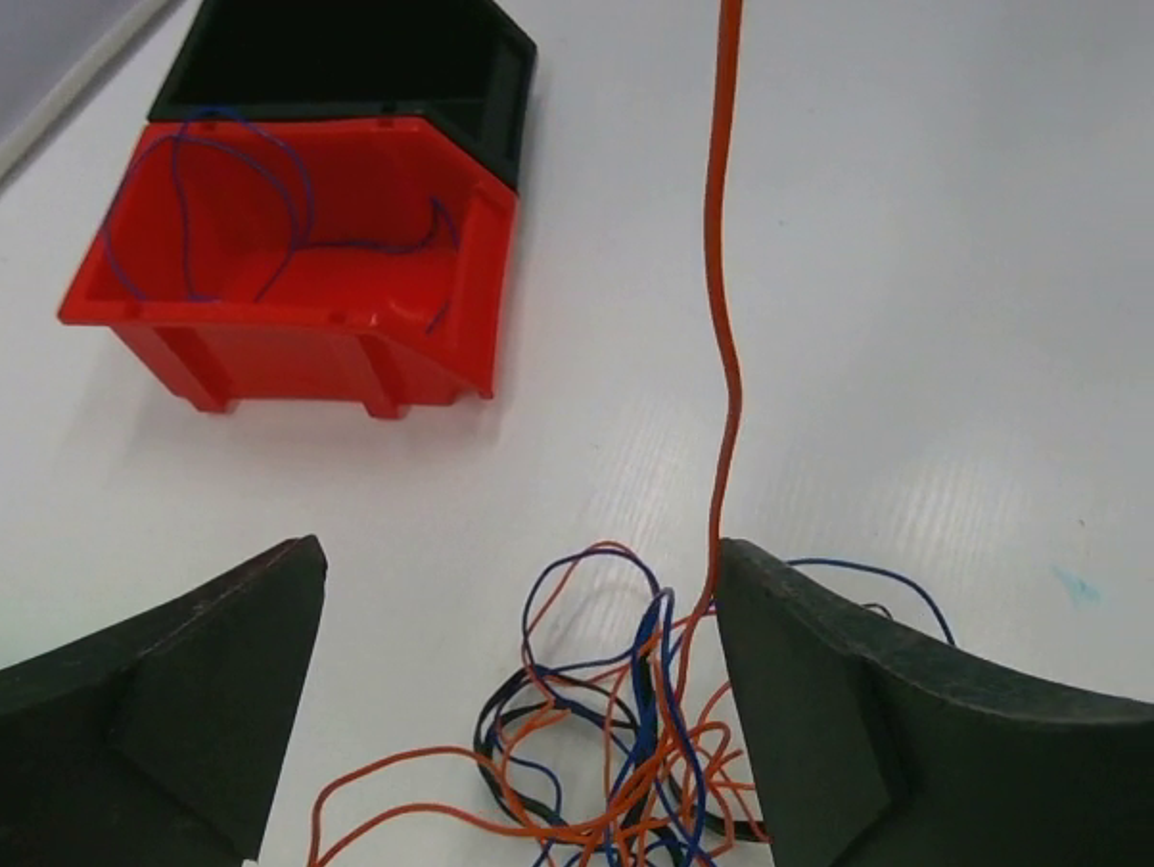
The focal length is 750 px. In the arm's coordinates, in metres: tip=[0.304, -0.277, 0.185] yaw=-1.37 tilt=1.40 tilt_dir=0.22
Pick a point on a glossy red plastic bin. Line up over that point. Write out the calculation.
Glossy red plastic bin: pixel (236, 307)
Where the gripper would land: (581, 719)
Gap right in the picture: about -0.130 m
Gap up in the picture: about 0.148 m
Picture right, in the arm's axes = (cos(yaw), sin(yaw)) = (cos(-1.37), sin(-1.37)) = (0.199, -0.980)
Picture up, in the arm's axes = (-sin(yaw), cos(yaw)) = (0.980, 0.199)
Move = gap right * picture right + gap up * picture up = -0.130 * (0.199, -0.980) + 0.148 * (0.980, 0.199) = (0.119, 0.157) m
New position = tip + move = (0.304, -0.277) + (0.119, 0.157) = (0.423, -0.120) m
Length of the move = sqrt(0.119^2 + 0.157^2) = 0.197 m
Lined up before the move (within 0.02 m)? 0.197 >= 0.02, so no
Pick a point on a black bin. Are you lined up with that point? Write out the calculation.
Black bin: pixel (449, 62)
Where the gripper would land: (581, 719)
Gap right in the picture: about -0.067 m
Gap up in the picture: about 0.370 m
Picture right, in the arm's axes = (cos(yaw), sin(yaw)) = (cos(-1.37), sin(-1.37)) = (0.199, -0.980)
Picture up, in the arm's axes = (-sin(yaw), cos(yaw)) = (0.980, 0.199)
Move = gap right * picture right + gap up * picture up = -0.067 * (0.199, -0.980) + 0.370 * (0.980, 0.199) = (0.349, 0.139) m
New position = tip + move = (0.304, -0.277) + (0.349, 0.139) = (0.653, -0.138) m
Length of the move = sqrt(0.349^2 + 0.139^2) = 0.376 m
Lined up (within 0.02 m)? 0.376 >= 0.02, so no
